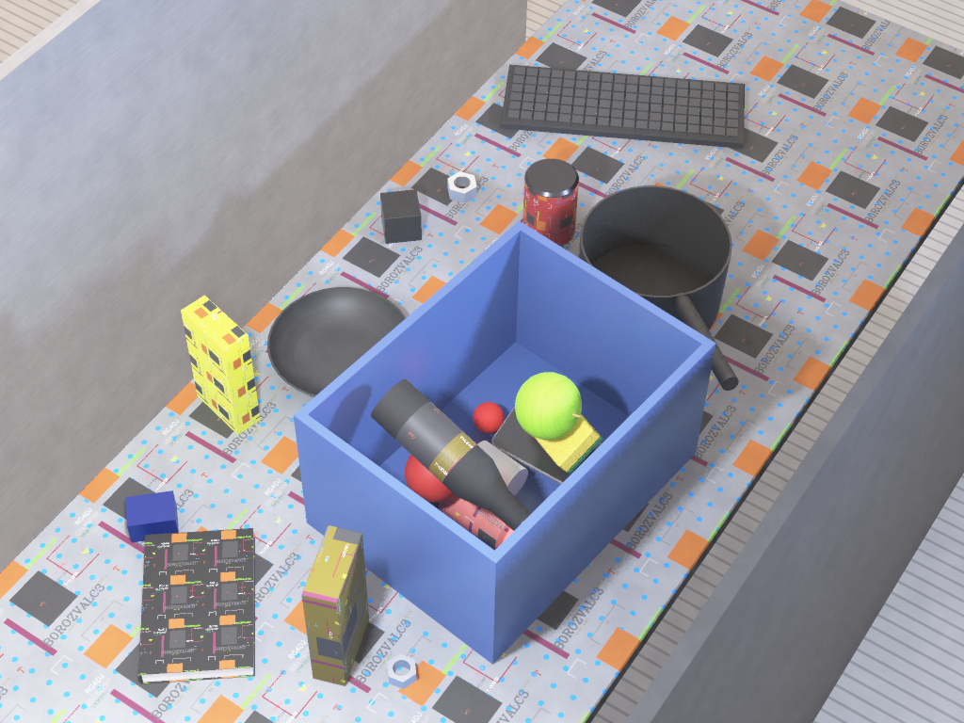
Query: Judge whether the book at pixel [198, 606] lies more than 0.92 metres away from the camera. Reply YES or NO.
Result: YES.
Query: Distance from camera: which is greater, the nut at pixel [401, 663] or the bowl at pixel [328, 334]? Reply in plain English.
Result: I think the bowl.
Query: So how much further back is the spot at pixel [625, 97] than the spot at pixel [373, 447], then? Reply in plain English.
Result: 0.46 metres.
Query: What's the additional depth of the spot at pixel [721, 234] compared with the bottle at pixel [447, 452]? Reply in plain English.
Result: Something like 0.34 metres.
